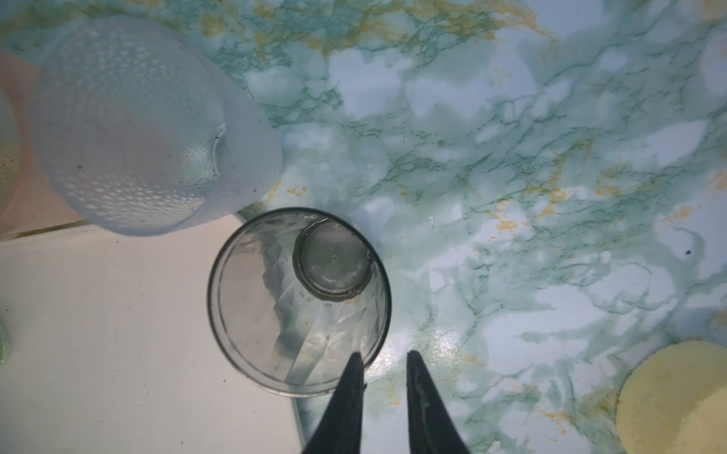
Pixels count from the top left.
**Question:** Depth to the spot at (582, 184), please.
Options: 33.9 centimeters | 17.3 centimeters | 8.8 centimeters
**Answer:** 17.3 centimeters

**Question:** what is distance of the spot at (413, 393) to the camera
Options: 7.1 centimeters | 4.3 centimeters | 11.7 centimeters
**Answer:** 7.1 centimeters

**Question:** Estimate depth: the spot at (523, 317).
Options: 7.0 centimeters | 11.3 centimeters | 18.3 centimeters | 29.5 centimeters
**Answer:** 18.3 centimeters

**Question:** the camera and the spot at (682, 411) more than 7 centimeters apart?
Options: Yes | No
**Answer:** Yes

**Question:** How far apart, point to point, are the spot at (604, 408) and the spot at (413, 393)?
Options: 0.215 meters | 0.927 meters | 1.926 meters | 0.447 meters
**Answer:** 0.215 meters

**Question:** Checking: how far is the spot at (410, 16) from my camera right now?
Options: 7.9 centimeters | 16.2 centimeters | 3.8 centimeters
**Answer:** 16.2 centimeters

